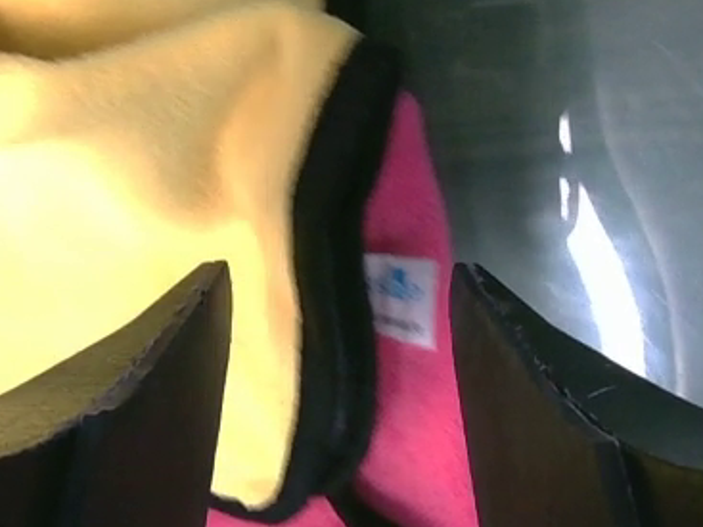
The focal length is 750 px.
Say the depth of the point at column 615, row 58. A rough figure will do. 18 centimetres
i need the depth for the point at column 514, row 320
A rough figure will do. 11 centimetres
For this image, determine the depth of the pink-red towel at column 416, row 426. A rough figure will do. 20 centimetres
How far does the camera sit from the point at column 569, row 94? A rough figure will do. 18 centimetres
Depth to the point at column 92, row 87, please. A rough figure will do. 15 centimetres
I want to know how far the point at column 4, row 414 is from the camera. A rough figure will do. 8 centimetres
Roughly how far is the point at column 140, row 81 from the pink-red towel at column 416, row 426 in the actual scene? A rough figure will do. 11 centimetres
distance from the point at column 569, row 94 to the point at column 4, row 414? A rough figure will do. 15 centimetres
